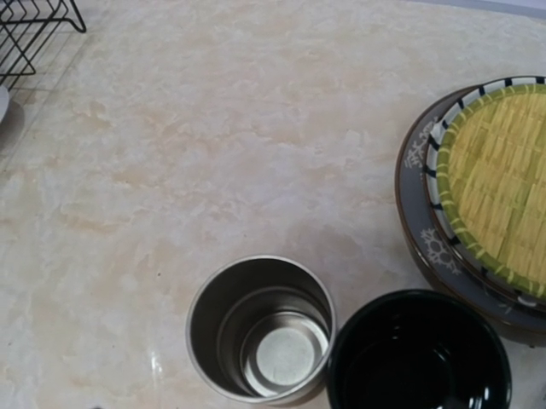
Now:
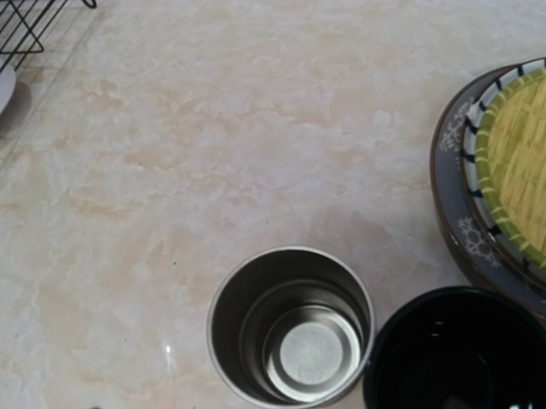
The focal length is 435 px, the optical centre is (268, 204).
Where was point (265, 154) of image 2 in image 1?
[244, 172]
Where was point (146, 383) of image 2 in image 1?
[132, 386]
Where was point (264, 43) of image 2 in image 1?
[243, 67]
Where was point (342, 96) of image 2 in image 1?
[316, 117]
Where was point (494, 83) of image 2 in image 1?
[456, 103]
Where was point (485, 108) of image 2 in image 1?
[447, 127]
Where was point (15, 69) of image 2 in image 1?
[9, 90]
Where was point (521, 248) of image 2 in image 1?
[477, 255]
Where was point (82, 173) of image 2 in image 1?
[72, 190]
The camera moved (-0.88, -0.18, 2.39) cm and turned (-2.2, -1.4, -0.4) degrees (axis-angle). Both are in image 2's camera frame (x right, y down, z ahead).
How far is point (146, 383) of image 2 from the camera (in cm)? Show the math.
In image 1: (132, 386)
Lens distortion: too large to triangulate
Depth ≈ 27.2 cm
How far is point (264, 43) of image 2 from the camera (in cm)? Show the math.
In image 1: (243, 67)
Lens distortion: too large to triangulate
Depth ≈ 39.6 cm
